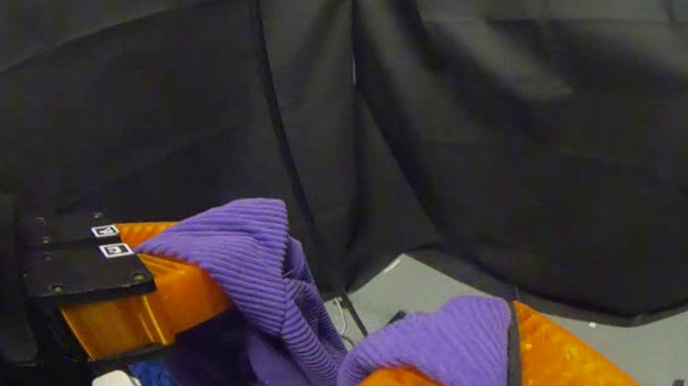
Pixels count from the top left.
<question>Checking: how far is the spot at x=602, y=7 from the spot at x=443, y=138? In cm, please. Number only.</question>
<answer>53.3</answer>
<question>Checking: how far is the spot at x=576, y=305 from the spot at x=411, y=239? In cm, please. Number only.</question>
<answer>56.7</answer>
<question>Quick one: depth of the spot at x=499, y=56? In cm, please. Number only.</question>
<answer>76.1</answer>
<question>How far is the spot at x=353, y=162 from the spot at x=499, y=56? In cm, please. Number only.</question>
<answer>51.4</answer>
<question>So how far away from us is the spot at x=576, y=305 in this picture? In cm, please. Number only.</question>
<answer>97.4</answer>
